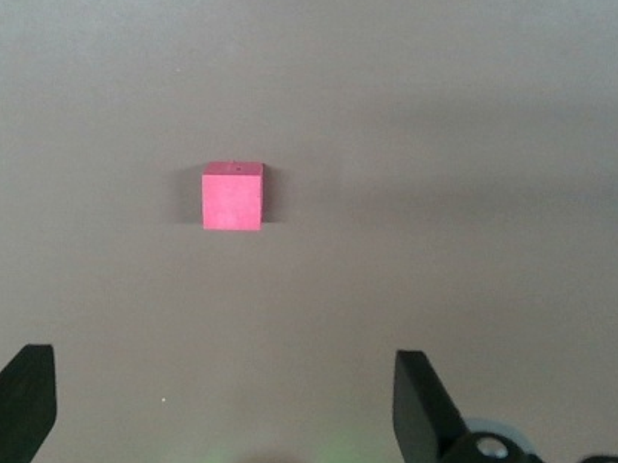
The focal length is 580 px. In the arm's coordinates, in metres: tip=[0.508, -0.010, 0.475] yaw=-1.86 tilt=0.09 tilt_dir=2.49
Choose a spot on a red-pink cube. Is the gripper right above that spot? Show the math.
Red-pink cube: at (232, 184)
Where the gripper would land: (266, 144)
Gap right in the picture ~ -0.034 m
Gap up in the picture ~ -0.032 m
Picture right, in the arm's axes = (cos(yaw), sin(yaw)) = (cos(-1.86), sin(-1.86)) = (-0.285, -0.958)
Picture up, in the arm's axes = (-sin(yaw), cos(yaw)) = (0.958, -0.285)
Move = gap right * picture right + gap up * picture up = -0.034 * (-0.285, -0.958) + (-0.032) * (0.958, -0.285) = (-0.021, 0.042) m
New position = tip + move = (0.508, -0.010) + (-0.021, 0.042) = (0.487, 0.032) m
Length of the move = sqrt((-0.021)**2 + 0.042**2) = 0.047 m
Lined up (within 0.02 m)? 0.047 >= 0.02, so no
